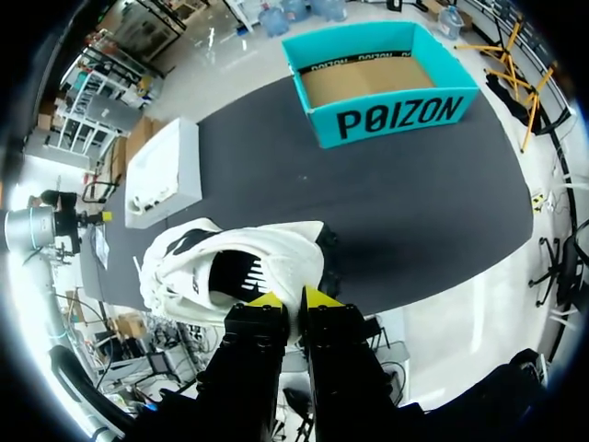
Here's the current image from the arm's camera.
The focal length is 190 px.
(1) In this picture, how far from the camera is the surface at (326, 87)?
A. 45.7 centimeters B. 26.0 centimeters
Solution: A
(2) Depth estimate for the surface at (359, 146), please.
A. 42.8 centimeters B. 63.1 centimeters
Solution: A
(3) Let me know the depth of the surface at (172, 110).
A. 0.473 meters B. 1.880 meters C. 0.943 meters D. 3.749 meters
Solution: B
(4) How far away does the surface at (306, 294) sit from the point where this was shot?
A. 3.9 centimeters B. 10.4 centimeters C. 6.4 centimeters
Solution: B
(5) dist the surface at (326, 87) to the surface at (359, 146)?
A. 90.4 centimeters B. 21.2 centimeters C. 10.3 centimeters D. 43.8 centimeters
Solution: B
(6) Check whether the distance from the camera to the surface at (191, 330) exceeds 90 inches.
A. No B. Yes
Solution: A
